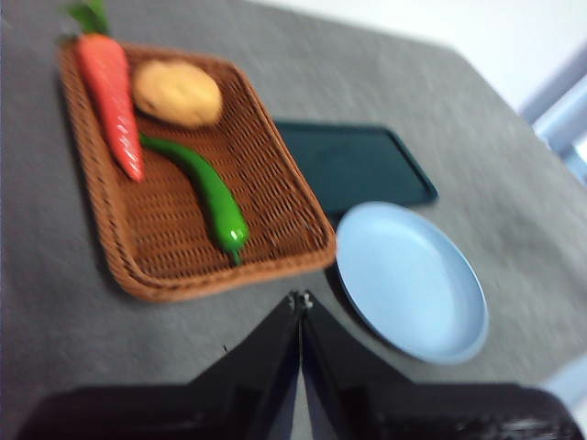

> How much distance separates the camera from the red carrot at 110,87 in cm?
Around 37.3 cm
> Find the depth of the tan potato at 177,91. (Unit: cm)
Around 41.4 cm
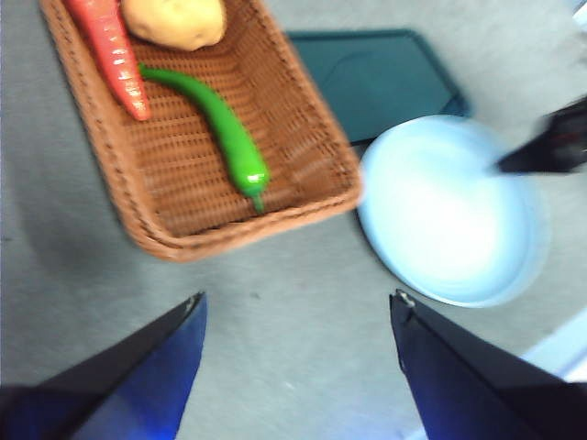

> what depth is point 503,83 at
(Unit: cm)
Around 62.9 cm
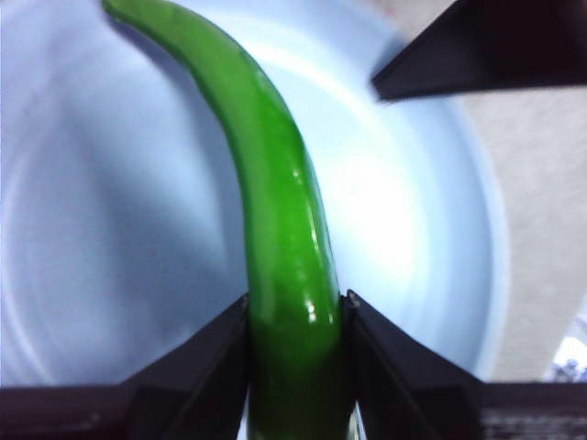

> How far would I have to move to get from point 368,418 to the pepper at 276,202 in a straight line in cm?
Around 6.2 cm
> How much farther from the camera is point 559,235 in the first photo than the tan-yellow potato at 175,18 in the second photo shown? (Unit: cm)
36.1 cm
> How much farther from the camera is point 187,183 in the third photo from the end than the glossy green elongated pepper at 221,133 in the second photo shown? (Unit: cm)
6.3 cm
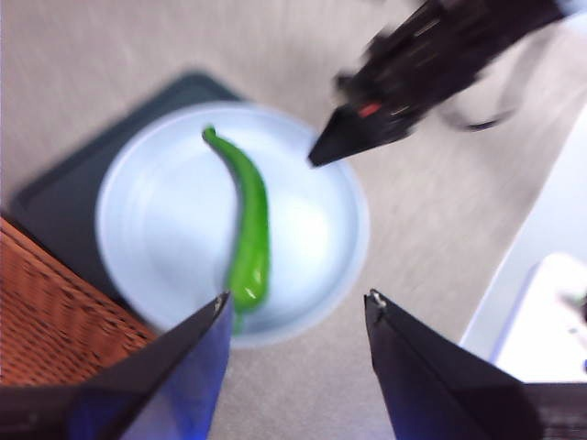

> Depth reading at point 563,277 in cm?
Around 45.9 cm
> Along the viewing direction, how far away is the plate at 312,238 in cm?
Around 41.9 cm
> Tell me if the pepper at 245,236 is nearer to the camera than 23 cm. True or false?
False
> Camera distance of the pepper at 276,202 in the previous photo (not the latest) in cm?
Around 12.0 cm
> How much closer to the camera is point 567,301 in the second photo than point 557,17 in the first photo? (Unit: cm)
66.0 cm
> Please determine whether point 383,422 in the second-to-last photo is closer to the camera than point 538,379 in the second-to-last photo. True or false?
True
